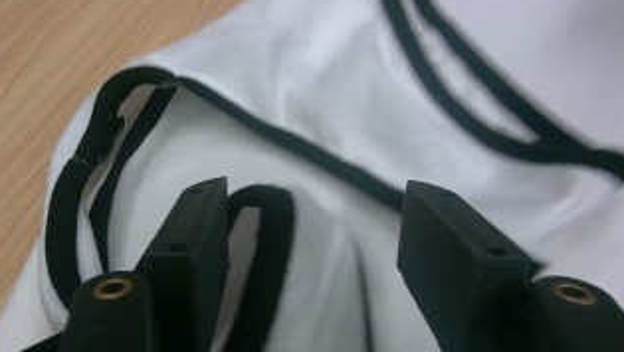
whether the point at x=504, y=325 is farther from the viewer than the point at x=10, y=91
no
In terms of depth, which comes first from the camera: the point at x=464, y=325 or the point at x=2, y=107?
the point at x=464, y=325
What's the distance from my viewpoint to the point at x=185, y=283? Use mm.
67 mm
